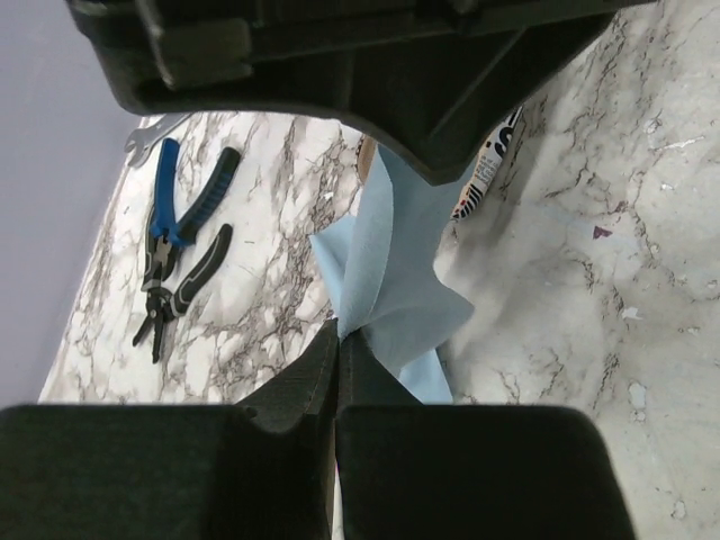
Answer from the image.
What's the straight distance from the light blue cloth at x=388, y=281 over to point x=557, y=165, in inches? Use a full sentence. Measured in 3D, the distance from the light blue cloth at x=388, y=281 to point x=557, y=165 is 6.7 in.
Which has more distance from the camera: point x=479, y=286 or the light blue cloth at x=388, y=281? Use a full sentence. Ranking the light blue cloth at x=388, y=281 and point x=479, y=286 by depth, the farther comes out as point x=479, y=286.
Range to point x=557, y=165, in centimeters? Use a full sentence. Relative to the camera, point x=557, y=165 sits at a depth of 26.0 cm.
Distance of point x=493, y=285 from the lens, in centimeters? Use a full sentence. Along the camera's viewing axis, point x=493, y=285 is 27.2 cm out.
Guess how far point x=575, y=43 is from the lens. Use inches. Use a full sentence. Point x=575, y=43 is at a depth of 4.0 in.
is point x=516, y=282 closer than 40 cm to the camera Yes
